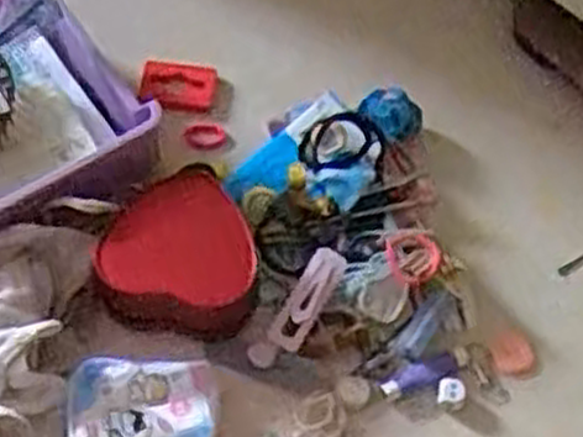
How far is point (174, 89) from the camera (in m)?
0.667
